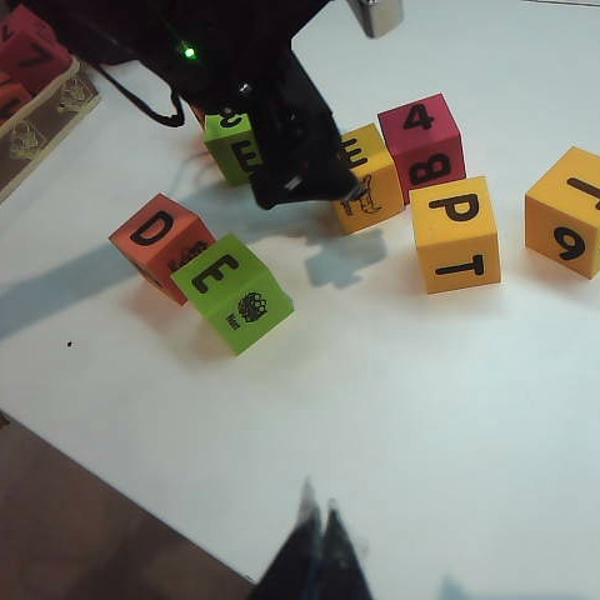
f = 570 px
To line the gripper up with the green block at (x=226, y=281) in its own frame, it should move 92 millimetres left and 101 millimetres down.
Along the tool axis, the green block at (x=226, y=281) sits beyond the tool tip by 254 millimetres.
